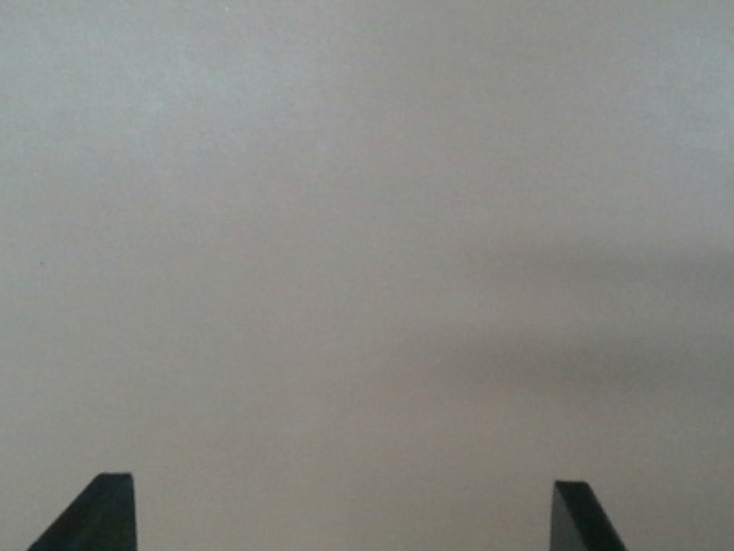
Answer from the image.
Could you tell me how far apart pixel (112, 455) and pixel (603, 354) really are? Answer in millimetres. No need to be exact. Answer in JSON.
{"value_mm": 455}

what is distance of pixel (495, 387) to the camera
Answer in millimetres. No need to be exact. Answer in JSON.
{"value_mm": 639}

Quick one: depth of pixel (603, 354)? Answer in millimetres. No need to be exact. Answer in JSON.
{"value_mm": 632}

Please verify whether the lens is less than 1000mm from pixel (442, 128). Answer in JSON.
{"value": true}

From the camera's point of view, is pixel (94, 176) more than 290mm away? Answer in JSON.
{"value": true}

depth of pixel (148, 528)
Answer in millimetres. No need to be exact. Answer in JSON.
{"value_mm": 670}

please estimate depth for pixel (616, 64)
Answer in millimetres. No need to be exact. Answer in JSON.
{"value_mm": 586}

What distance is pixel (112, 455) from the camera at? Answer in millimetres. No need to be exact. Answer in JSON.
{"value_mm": 657}

